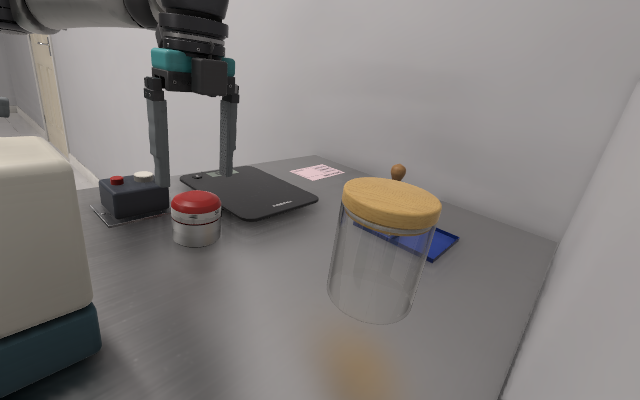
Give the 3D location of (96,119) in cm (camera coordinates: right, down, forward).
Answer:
(-160.7, -57.9, 230.3)

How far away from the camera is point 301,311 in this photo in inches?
13.25

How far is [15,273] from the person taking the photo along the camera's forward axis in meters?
0.193

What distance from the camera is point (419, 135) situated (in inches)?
29.55

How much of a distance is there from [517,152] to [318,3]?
63.0 cm

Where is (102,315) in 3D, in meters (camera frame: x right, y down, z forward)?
(-0.201, 0.107, 0.296)

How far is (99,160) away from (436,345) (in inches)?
111.54

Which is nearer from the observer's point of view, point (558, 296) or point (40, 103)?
point (558, 296)

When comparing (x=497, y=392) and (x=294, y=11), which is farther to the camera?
(x=294, y=11)

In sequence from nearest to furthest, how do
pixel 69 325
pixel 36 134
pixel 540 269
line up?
pixel 69 325 → pixel 540 269 → pixel 36 134

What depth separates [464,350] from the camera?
317 mm

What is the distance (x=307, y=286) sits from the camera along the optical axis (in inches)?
14.81

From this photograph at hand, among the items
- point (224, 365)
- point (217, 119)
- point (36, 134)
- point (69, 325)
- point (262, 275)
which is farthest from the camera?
point (36, 134)

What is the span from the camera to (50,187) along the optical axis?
19.1 centimetres

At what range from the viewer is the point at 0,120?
4.048 meters

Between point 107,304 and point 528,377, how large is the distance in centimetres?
34.3

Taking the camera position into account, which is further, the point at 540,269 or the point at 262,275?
the point at 540,269

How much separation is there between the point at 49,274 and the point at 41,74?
4142 millimetres

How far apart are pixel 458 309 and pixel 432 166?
0.435 m

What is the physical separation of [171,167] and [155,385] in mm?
1581

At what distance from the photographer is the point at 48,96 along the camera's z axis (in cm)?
317.4

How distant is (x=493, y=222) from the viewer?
2.111 ft

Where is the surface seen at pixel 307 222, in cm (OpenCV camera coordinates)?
(-2.1, 3.7, 53.1)
